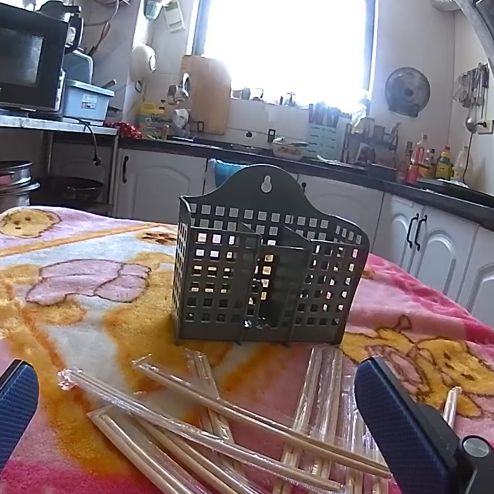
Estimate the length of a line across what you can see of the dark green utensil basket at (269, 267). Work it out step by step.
Real span: about 17.6 cm
Edge pixels: (269, 341), (274, 166)
Span in the image = sqrt((274 - 269)^2 + (341 - 166)^2) = 175 px
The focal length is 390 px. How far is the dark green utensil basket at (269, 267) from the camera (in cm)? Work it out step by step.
Distance = focal length * real span / span in the image = 390 * 17.6 / 175 = 39.2 cm
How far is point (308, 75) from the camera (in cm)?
209.0
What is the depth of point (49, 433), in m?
0.21
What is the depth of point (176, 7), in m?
2.01
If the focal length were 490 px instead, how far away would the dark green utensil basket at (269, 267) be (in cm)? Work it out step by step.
Distance = focal length * real span / span in the image = 490 * 17.6 / 175 = 49.3 cm
